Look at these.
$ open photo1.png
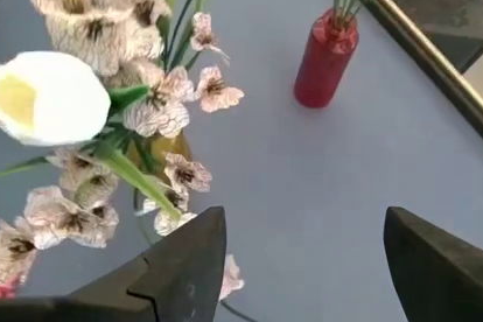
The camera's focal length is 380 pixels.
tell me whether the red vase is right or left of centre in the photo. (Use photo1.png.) right
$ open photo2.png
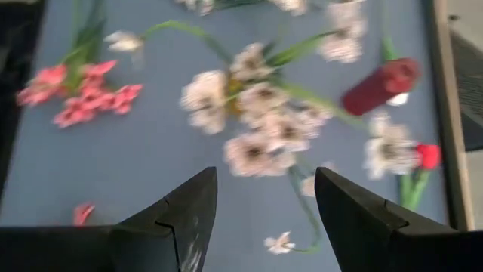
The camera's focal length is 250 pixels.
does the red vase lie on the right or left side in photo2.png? right
